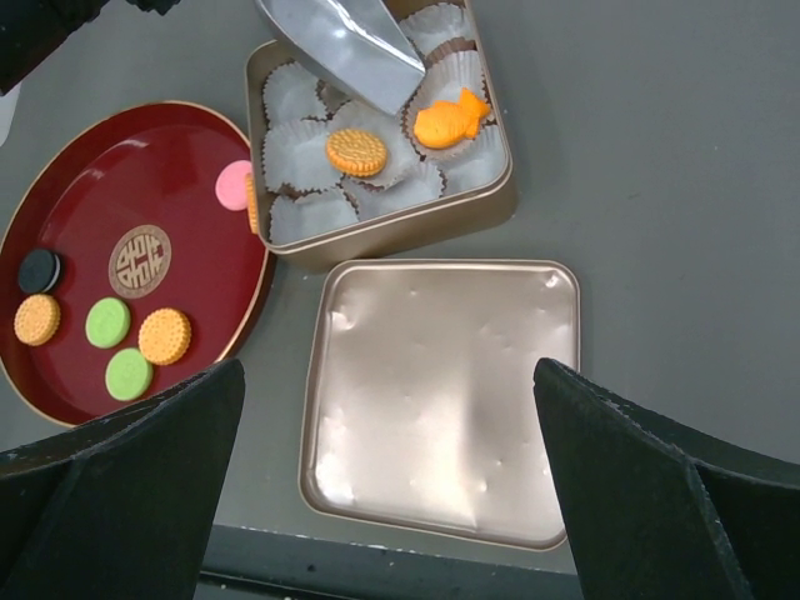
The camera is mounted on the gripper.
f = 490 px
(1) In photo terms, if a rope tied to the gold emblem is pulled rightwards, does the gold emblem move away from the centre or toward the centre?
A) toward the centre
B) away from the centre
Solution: A)
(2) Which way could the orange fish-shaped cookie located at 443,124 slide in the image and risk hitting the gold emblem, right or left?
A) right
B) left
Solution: B)
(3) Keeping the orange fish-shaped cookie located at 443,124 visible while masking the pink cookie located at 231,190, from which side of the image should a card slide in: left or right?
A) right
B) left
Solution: B)
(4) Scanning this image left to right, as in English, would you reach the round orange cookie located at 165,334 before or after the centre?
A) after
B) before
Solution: B)
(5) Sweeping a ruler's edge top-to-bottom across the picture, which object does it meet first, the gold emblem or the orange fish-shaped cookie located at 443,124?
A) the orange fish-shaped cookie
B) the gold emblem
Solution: A)
